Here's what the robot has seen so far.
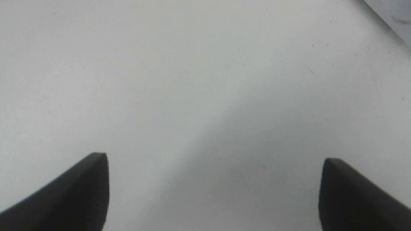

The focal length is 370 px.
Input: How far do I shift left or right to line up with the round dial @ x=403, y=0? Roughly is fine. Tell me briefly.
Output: Around 0.13 m to the right.
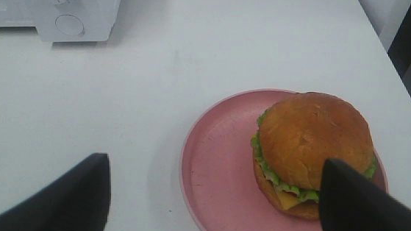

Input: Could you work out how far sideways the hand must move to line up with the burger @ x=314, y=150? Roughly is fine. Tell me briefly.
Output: Roughly 0.08 m to the right for the burger @ x=314, y=150.
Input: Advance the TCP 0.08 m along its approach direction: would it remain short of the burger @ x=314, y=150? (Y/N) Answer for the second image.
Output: Y
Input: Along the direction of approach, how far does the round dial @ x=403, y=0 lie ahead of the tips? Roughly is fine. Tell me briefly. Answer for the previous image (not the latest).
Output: 0.16 m.
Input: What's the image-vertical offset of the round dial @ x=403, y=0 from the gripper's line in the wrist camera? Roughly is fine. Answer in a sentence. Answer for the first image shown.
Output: Moving 0.04 m up aligns it.
